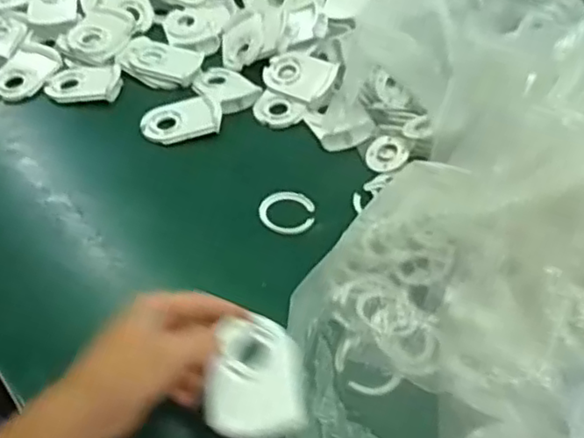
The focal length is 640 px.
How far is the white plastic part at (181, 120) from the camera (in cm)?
67.8
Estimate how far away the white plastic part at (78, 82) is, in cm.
73.1
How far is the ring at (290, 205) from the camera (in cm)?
59.9
